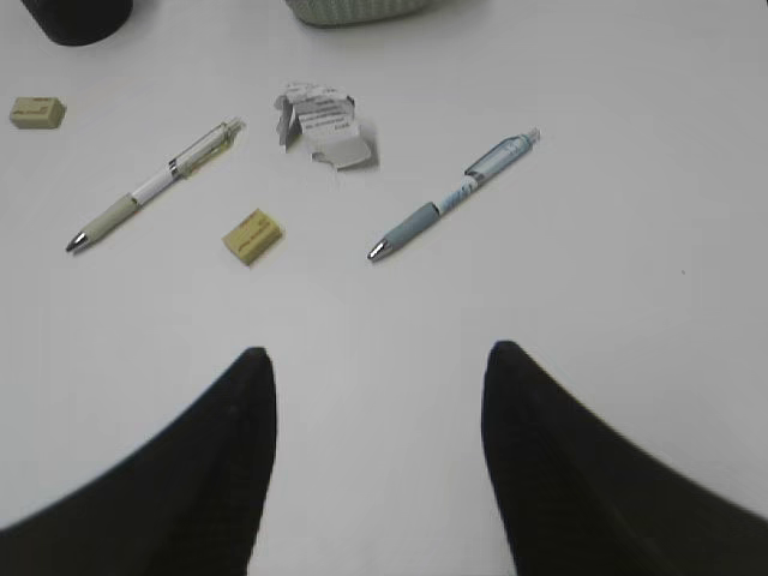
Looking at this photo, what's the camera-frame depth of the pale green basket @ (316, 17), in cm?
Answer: 45.1 cm
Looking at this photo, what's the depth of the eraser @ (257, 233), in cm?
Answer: 37.4 cm
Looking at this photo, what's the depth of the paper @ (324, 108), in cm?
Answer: 38.6 cm
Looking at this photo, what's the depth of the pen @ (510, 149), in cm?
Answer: 38.9 cm
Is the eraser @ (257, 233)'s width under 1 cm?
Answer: no
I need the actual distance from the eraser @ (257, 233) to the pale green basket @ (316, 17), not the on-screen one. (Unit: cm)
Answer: 18.8 cm
